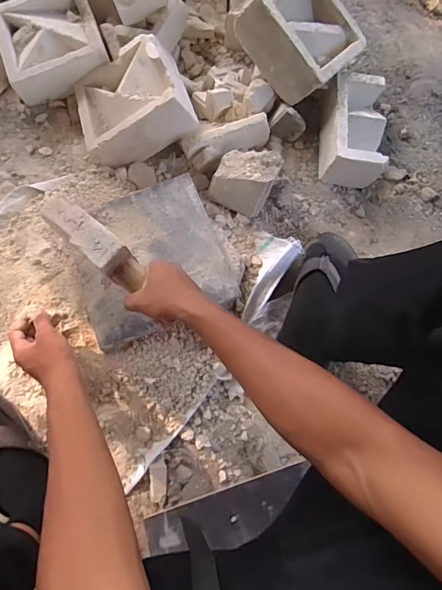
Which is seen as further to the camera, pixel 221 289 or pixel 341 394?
pixel 221 289

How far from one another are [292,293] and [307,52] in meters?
0.44

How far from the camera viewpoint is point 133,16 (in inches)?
30.38

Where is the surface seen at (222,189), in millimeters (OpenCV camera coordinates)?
(1, -203, 767)

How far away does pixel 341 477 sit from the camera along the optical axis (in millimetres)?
394

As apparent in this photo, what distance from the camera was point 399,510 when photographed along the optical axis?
342 mm

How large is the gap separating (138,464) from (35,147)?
24.62 inches

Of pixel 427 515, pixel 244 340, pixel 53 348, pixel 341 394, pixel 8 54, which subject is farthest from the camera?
pixel 8 54

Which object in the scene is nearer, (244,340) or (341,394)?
(341,394)

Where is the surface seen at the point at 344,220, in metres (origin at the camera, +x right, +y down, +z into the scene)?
(0.241, -0.153, 0.825)

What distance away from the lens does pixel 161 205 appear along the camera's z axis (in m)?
0.73

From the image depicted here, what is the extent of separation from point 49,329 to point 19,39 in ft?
2.13

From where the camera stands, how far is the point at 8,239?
0.72 m

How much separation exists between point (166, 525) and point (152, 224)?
1.442ft

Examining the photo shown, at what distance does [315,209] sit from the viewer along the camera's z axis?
0.83m

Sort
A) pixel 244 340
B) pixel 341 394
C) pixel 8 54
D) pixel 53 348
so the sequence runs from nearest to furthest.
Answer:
pixel 341 394
pixel 244 340
pixel 53 348
pixel 8 54

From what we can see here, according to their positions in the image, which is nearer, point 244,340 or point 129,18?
point 244,340

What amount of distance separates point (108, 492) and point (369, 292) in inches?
13.68

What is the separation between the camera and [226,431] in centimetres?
72.8

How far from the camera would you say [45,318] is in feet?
1.82

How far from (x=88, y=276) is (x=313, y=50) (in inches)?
23.21

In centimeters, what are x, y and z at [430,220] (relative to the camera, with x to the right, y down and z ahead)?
(40.4, -15.3, 82.7)

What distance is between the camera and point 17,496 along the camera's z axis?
588mm
